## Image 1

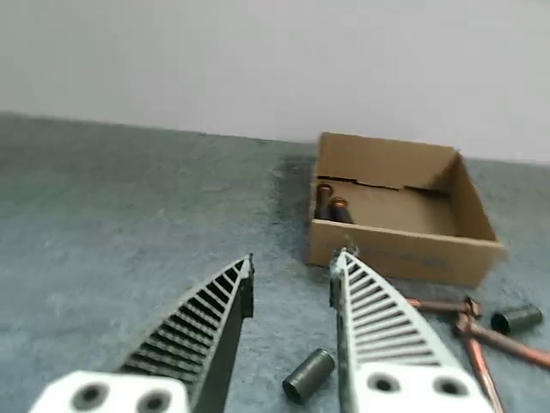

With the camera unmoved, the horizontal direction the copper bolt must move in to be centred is left.
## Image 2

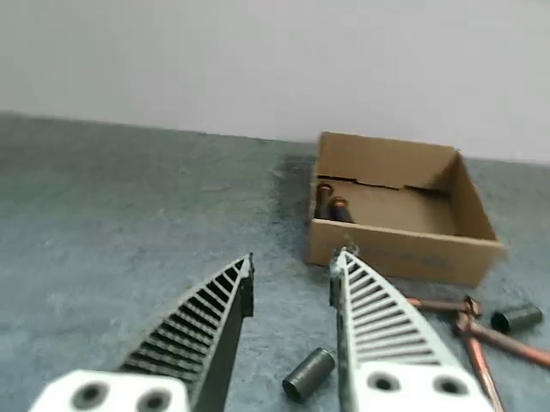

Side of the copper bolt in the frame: right.
